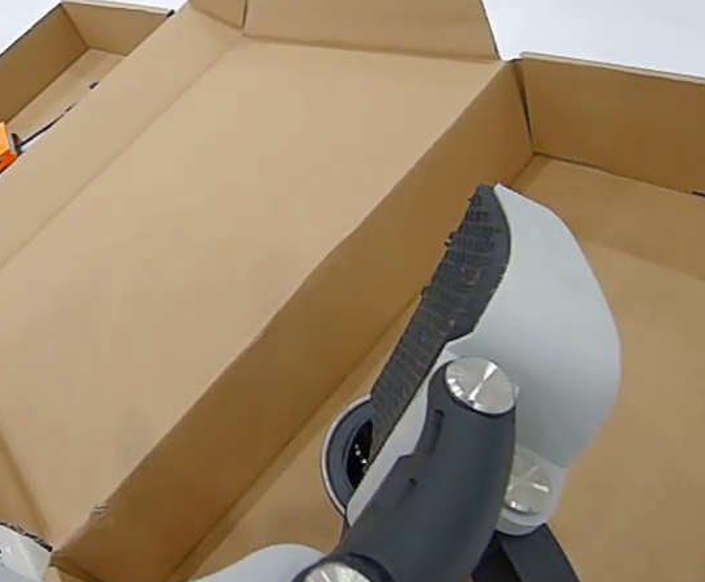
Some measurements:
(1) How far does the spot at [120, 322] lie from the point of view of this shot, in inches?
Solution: It's roughly 12.2in from the lens.
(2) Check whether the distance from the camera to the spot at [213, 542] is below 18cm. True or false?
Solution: False
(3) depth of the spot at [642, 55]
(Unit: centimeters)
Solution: Close to 128.2cm.
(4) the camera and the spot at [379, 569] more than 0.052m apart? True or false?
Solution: True
